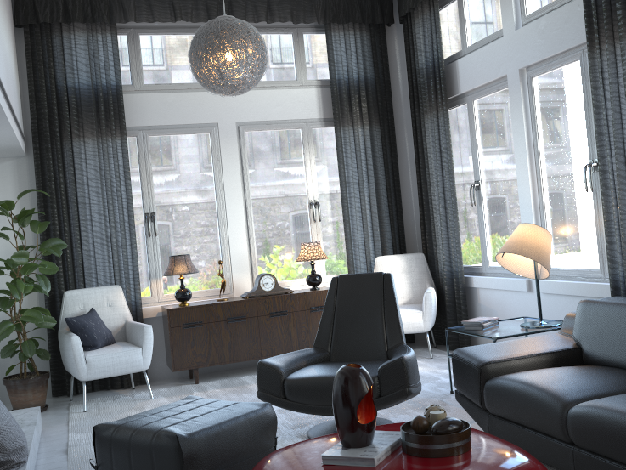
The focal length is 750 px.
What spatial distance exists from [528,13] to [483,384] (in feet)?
9.33

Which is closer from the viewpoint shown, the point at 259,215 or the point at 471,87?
the point at 471,87

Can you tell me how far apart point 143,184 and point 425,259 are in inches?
96.5

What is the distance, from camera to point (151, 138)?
625cm

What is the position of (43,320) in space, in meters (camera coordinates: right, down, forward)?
(-1.82, 0.58, 5.11)

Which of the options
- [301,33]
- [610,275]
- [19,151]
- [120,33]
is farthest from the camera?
[301,33]

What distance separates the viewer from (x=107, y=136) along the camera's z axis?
6.03 metres

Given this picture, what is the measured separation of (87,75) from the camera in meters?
5.95

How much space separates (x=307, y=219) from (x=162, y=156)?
135 centimetres

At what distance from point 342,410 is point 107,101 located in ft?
13.9

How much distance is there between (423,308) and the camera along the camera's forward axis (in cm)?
598

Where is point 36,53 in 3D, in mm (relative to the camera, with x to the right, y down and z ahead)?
(-2139, -1409, 5860)

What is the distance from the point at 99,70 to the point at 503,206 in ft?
10.9

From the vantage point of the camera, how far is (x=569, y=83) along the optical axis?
15.8 feet

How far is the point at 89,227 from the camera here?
597 centimetres

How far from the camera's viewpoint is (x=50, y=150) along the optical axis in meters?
5.86

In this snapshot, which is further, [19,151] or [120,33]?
[120,33]

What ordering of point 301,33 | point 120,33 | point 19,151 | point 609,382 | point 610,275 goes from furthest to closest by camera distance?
point 301,33
point 120,33
point 19,151
point 610,275
point 609,382

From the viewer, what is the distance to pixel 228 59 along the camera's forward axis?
4.67 meters

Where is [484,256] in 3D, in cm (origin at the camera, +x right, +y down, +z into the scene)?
(137, 17, 597)

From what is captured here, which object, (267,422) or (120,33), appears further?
(120,33)

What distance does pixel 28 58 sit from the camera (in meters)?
5.85

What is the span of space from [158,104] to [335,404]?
13.9 feet
